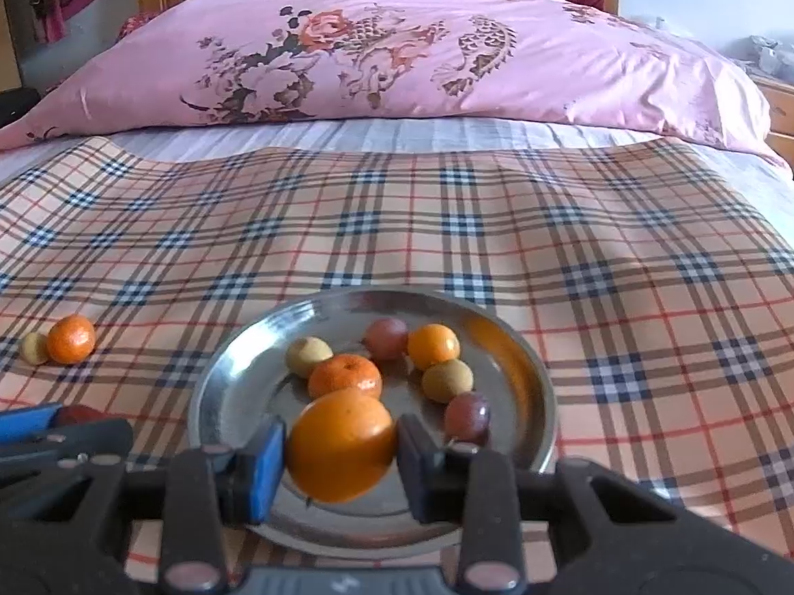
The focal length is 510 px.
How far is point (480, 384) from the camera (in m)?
0.313
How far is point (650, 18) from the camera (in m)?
1.559
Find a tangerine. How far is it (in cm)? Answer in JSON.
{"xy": [72, 339], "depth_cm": 36.5}
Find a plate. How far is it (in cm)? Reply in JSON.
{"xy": [246, 385], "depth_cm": 33.1}
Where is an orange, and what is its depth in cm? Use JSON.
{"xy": [348, 370], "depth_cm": 29.9}
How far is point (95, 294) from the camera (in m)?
0.458
